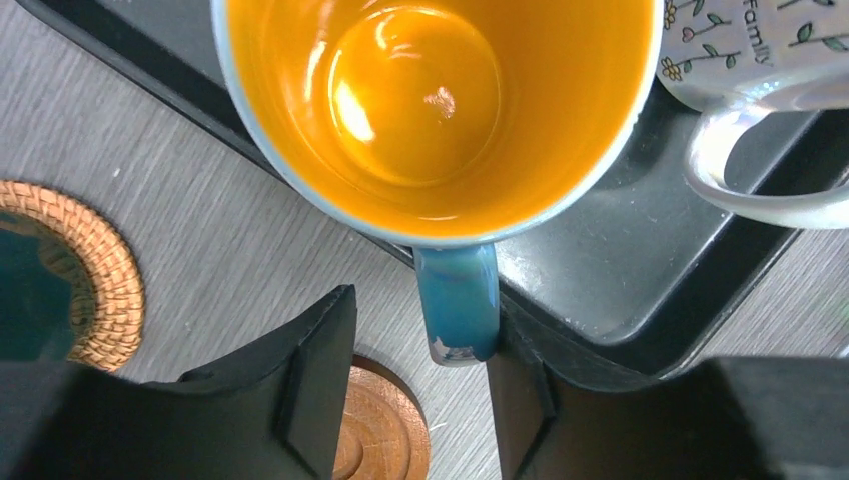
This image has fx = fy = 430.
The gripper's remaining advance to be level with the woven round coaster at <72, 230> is 3.9 centimetres.
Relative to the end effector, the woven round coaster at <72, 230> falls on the left.
